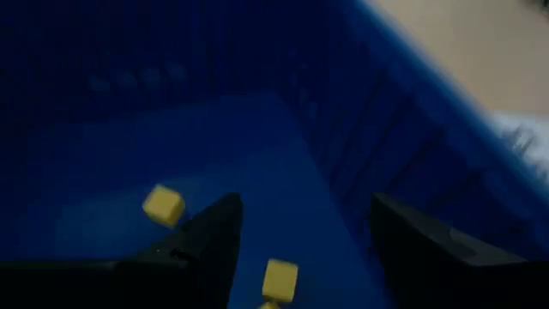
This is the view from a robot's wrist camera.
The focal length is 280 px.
Q: What depth does the camera see the point at (370,172) at? No need to be exact. Don't use digits.
A: Twenty-six centimetres.
Q: Please tell me the depth of the point at (214,89) as seen from the camera. No need to be exact. Don't use digits.
A: Forty-two centimetres.
Q: Can you tell how far the point at (80,223) is from the camera? No need to be exact. Don't use digits.
A: Thirty-one centimetres.
